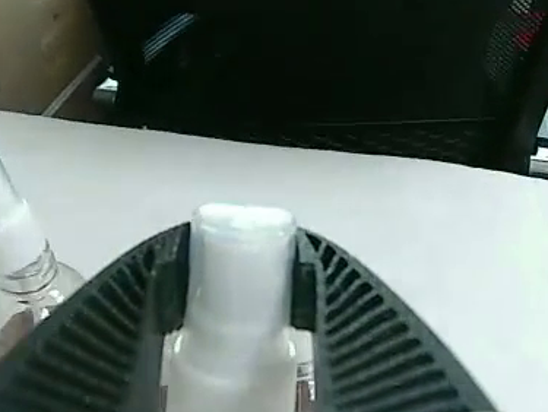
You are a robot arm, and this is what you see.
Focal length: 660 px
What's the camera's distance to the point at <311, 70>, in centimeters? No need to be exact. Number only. 64
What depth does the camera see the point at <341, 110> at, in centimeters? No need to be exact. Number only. 67
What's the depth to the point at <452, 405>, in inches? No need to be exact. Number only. 4
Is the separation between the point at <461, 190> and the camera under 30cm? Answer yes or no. no
